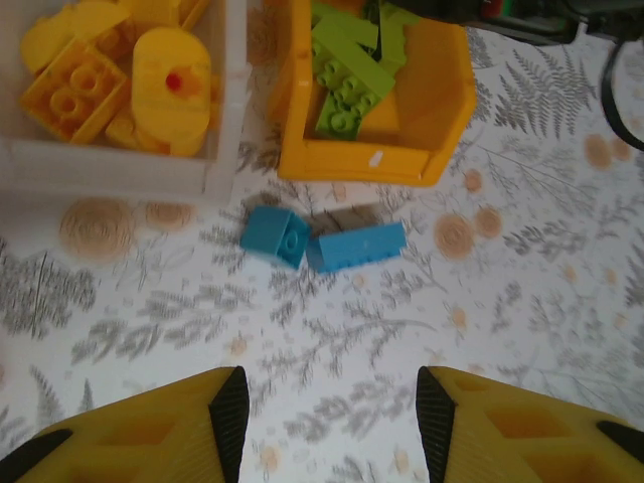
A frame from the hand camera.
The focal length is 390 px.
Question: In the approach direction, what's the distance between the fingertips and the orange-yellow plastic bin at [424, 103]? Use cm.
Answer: 23 cm

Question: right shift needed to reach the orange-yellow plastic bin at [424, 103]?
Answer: Yes

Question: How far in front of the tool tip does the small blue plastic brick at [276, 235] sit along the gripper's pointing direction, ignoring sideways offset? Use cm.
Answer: 15 cm

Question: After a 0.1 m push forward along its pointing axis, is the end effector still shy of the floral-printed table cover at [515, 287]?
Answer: Yes

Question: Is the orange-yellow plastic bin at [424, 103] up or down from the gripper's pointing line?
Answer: Up

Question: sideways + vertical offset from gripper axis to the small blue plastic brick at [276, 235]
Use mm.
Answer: 33 mm left, 30 mm down

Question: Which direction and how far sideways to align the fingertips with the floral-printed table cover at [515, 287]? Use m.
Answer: 0.17 m right

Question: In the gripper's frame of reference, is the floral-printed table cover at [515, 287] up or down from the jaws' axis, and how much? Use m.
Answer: 0.11 m down

